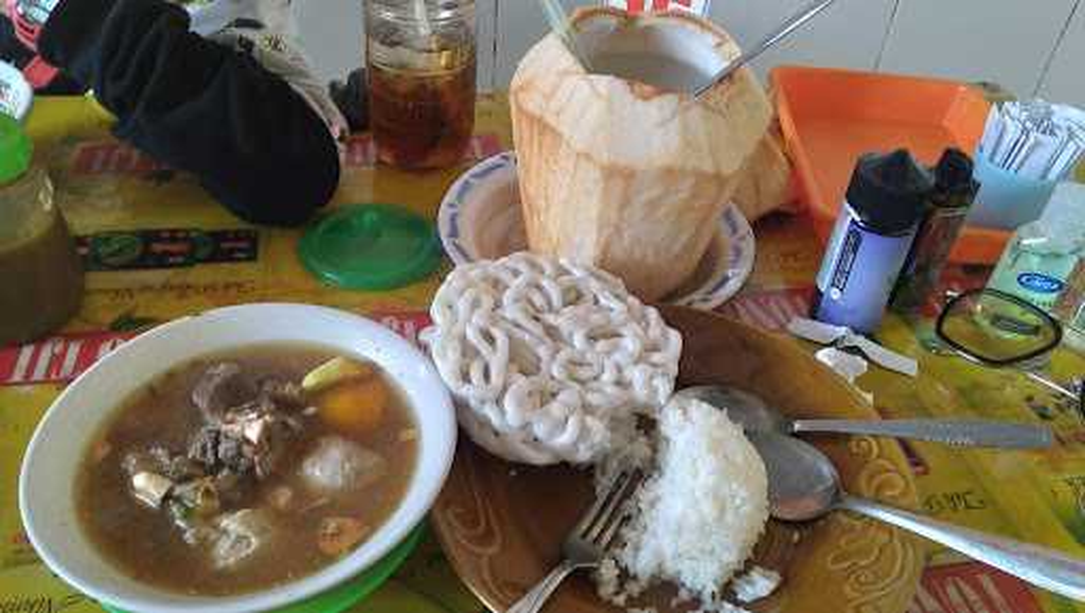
Query: If you stretched a string from the coconut shell at 630,158 straight to the metal spoon at 897,429, how long would it be in mm? Roughly is fine. Tell me briefly.
Result: I'd say 190 millimeters.
Query: Ranking point 367,153 and the coconut shell by distance from the camera, which comes out farther? Tell me briefly.
Result: Point 367,153, it's more distant.
Query: Which is closer: the orange plastic basket, point 297,128? Tell me briefly.
Result: Point 297,128 is closest.
Query: Estimate the real-world distance between point 401,153 and the orange plastic basket at 876,126. (Unit: mm) Roughly is fine. Tell me briefly.
Result: About 346 millimeters apart.
Query: Say how far point 297,128 is from the pile of white rice at 694,510. (Unit: mm) Roughly is fine. Tell me briefly.
Result: Approximately 338 millimeters.
Query: Looking at this photo, what's the depth of the pile of white rice in mm? Roughly is fine. Tell me briefly.
Result: 620 millimeters from the camera.
